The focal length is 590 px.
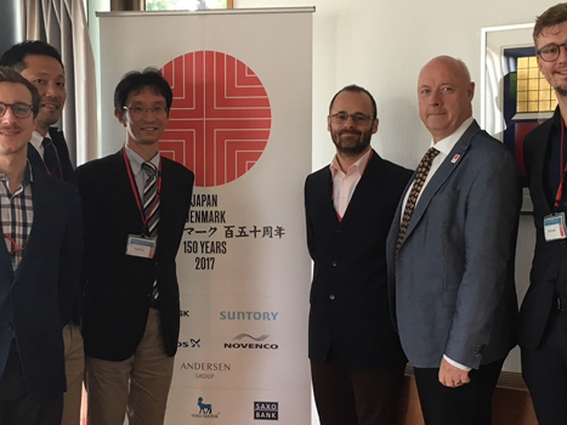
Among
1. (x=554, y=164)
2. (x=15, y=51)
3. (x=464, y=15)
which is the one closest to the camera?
(x=554, y=164)

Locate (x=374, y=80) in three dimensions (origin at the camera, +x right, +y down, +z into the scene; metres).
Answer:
(0.46, -0.67, 2.97)

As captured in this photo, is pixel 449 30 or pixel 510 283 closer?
pixel 510 283

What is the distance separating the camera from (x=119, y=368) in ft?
7.64

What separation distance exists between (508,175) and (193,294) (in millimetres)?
1588

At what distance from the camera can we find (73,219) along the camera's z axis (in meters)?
2.04

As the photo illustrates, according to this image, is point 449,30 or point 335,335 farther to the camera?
point 449,30

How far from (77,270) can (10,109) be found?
1.93 ft

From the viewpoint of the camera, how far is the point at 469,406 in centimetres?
191

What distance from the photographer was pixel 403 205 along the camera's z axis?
2.10m

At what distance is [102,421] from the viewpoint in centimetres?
237

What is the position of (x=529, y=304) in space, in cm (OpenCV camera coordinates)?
(78, 29, 183)

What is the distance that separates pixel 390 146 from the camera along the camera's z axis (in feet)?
9.65

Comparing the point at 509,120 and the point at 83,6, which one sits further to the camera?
the point at 83,6

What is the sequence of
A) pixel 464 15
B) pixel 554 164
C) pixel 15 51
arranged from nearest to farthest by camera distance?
pixel 554 164 < pixel 15 51 < pixel 464 15

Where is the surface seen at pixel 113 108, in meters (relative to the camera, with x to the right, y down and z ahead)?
(-0.82, -0.50, 2.88)

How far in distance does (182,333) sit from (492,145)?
171 centimetres

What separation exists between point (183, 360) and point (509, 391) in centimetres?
149

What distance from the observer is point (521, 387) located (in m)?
2.42

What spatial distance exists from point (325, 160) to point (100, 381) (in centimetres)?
153

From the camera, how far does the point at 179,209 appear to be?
249 cm

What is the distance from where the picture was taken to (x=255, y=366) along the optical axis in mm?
2832

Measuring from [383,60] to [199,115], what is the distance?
957 mm
